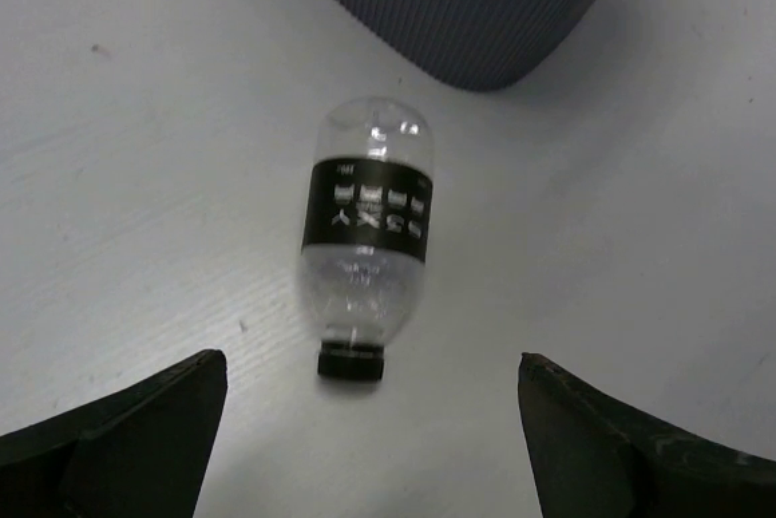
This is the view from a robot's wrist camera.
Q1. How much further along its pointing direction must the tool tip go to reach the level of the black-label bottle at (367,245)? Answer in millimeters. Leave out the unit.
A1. 87

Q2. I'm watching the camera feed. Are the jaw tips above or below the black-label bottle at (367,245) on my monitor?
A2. below

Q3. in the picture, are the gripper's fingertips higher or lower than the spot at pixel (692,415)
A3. higher

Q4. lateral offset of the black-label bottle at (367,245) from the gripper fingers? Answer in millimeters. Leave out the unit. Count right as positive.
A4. -5

